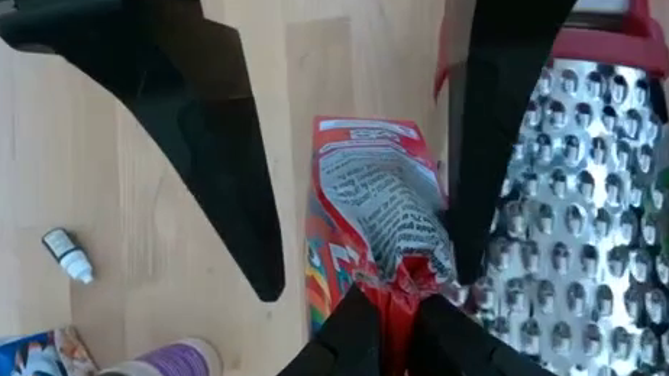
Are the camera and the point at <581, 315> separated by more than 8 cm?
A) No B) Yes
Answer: B
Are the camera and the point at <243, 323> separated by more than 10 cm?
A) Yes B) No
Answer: A
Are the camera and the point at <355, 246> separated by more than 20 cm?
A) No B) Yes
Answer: A
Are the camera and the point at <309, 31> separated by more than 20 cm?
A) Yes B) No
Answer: A
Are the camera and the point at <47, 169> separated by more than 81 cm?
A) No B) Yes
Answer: A
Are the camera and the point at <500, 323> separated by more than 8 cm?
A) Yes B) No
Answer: A
